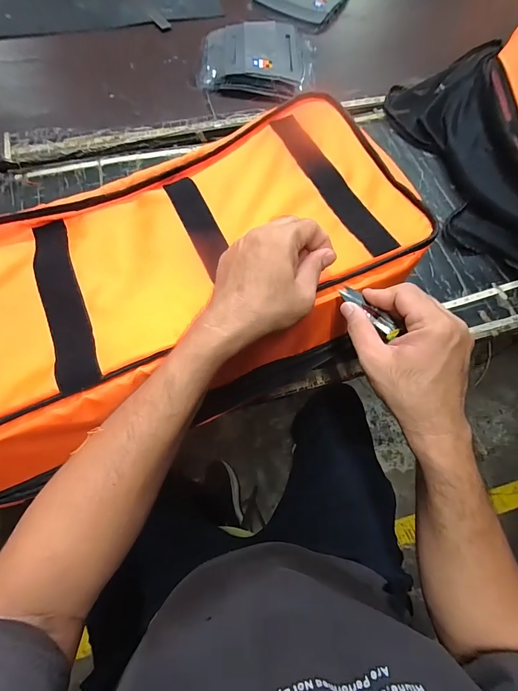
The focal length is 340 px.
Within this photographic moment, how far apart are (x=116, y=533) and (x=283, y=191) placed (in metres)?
0.397

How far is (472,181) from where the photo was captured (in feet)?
2.312

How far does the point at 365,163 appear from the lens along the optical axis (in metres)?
0.442

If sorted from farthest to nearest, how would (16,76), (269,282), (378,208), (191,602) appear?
(16,76)
(378,208)
(191,602)
(269,282)

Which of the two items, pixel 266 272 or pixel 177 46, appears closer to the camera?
pixel 266 272

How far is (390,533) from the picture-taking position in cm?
52.4

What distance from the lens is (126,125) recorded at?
2.436 ft

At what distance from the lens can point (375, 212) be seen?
409 mm

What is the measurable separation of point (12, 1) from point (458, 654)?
61.38 inches

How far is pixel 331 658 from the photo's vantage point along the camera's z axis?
0.231m

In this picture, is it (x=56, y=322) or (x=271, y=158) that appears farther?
(x=271, y=158)

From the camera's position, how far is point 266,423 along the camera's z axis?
4.131 ft

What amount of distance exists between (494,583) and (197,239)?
1.441 ft

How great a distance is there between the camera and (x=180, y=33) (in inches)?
34.71

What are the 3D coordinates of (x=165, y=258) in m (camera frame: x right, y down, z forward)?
(-0.108, -0.100, 0.394)

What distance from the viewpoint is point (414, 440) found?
28.8cm

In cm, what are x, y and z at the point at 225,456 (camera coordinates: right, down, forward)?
(-11.5, 38.8, 118.7)

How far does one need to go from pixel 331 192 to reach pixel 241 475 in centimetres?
99.0

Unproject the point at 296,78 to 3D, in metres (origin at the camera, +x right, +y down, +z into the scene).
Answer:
(0.088, -0.630, 0.804)

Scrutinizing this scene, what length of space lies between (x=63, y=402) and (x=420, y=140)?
0.892 metres

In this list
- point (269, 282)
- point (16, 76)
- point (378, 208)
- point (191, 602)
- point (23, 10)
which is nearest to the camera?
point (269, 282)

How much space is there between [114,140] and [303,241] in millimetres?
654

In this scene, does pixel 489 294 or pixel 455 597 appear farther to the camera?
pixel 489 294
